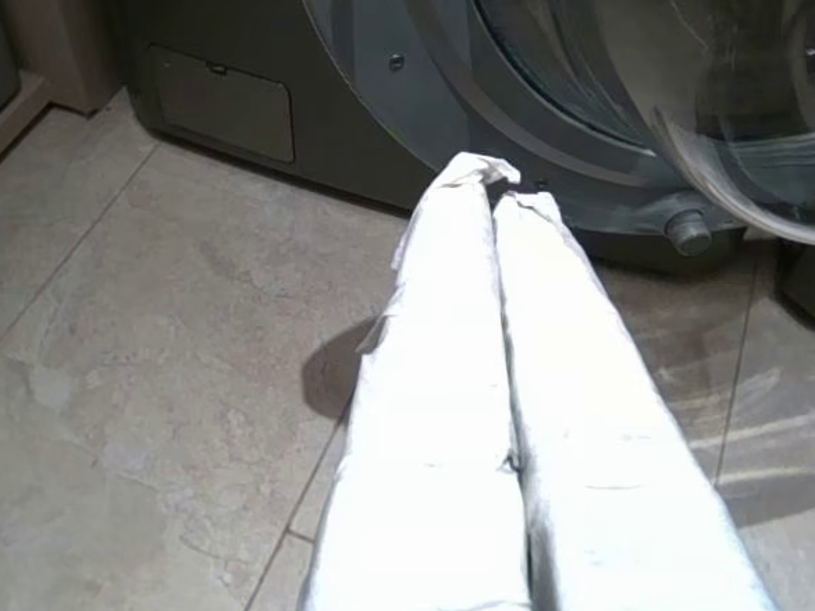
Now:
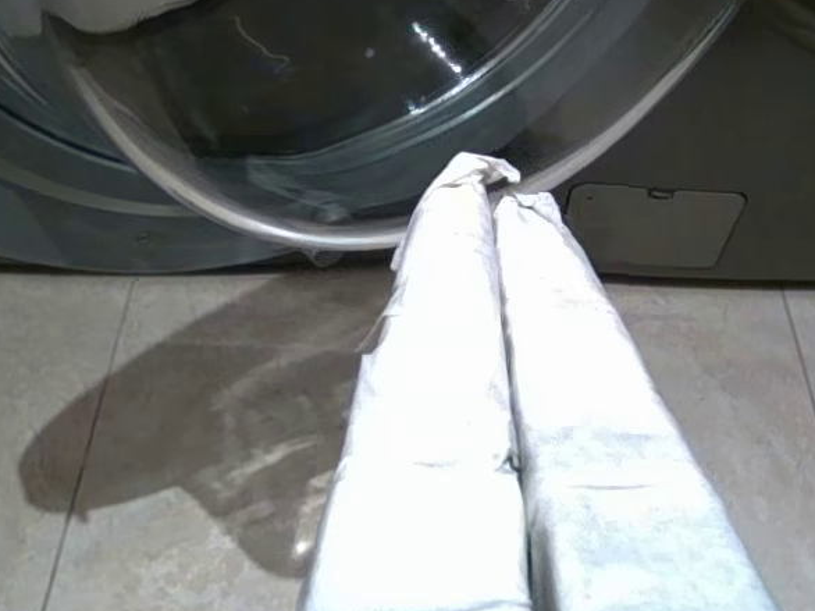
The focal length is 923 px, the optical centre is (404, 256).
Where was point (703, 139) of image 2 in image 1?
out of view
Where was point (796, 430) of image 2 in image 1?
out of view
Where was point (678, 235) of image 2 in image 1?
out of view
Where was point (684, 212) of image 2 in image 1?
out of view
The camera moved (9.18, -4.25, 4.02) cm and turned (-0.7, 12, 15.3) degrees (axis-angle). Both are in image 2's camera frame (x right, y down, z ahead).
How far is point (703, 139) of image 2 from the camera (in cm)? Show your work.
Same point in image 1: out of view, so can't triangulate
Estimated depth ≈ 78.1 cm
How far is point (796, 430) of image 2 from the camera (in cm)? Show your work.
Same point in image 1: out of view, so can't triangulate
Estimated depth ≈ 84.6 cm
